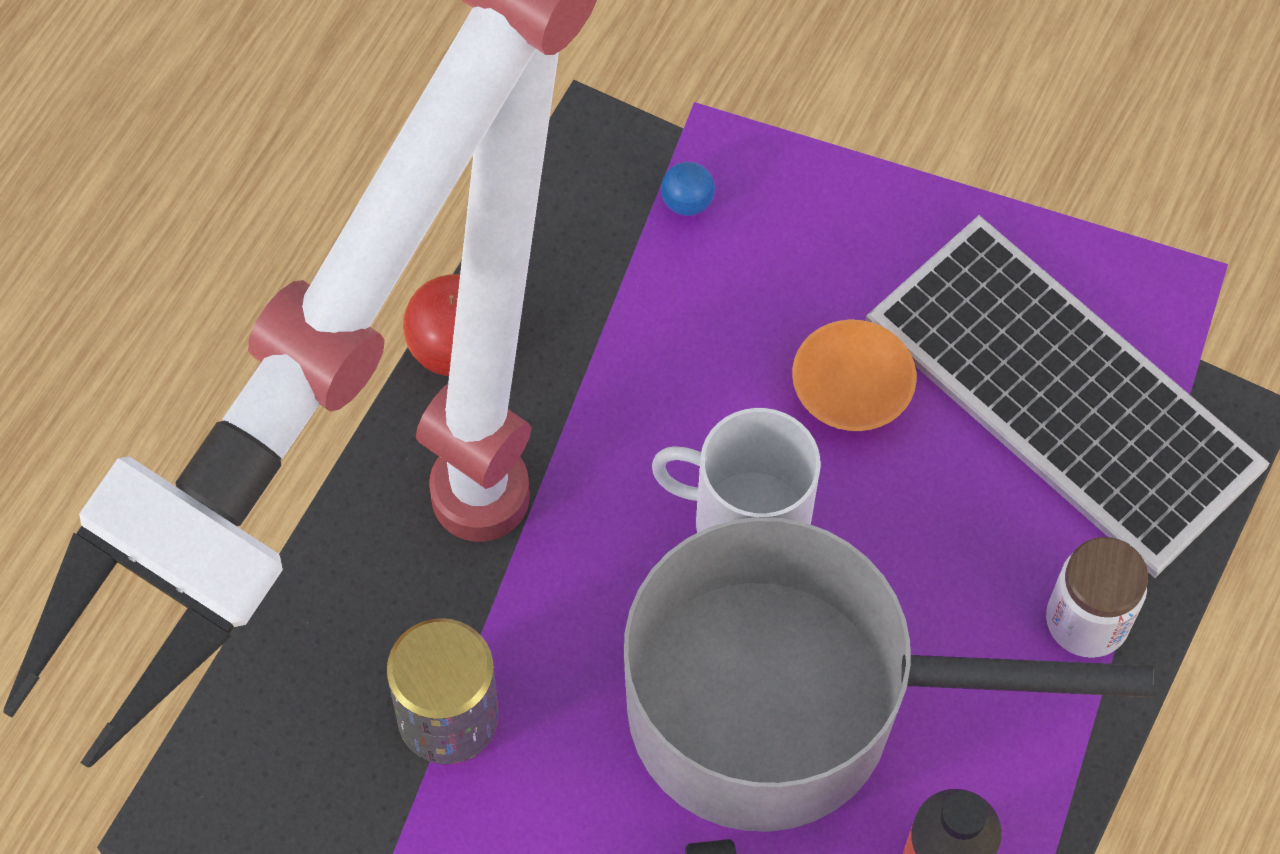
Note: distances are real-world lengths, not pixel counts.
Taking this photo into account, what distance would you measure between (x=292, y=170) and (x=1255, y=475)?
4.929 ft

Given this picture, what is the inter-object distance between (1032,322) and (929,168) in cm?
115.2

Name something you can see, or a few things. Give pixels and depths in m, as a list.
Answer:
- jar [1097, 597]: 1.924 m
- can [443, 690]: 1.873 m

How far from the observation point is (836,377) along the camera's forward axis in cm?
209.7

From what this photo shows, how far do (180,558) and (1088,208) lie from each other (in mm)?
1826

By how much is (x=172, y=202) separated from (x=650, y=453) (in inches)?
50.95

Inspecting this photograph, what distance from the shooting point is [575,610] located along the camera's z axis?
2.017 metres

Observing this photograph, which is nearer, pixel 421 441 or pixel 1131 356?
pixel 421 441

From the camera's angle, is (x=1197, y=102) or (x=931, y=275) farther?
(x=1197, y=102)

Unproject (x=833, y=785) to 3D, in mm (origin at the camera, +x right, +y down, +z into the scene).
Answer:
(134, 249, 1879)

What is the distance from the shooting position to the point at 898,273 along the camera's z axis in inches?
84.29

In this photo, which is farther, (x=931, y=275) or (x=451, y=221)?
(x=451, y=221)

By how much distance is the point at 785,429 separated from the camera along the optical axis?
1.979 meters

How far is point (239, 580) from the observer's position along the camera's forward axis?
5.278 feet

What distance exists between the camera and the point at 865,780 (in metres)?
1.955

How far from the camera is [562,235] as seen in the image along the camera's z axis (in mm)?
2153

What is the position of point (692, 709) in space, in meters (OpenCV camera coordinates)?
(0.038, 0.207, 1.981)

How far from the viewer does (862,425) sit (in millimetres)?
2068
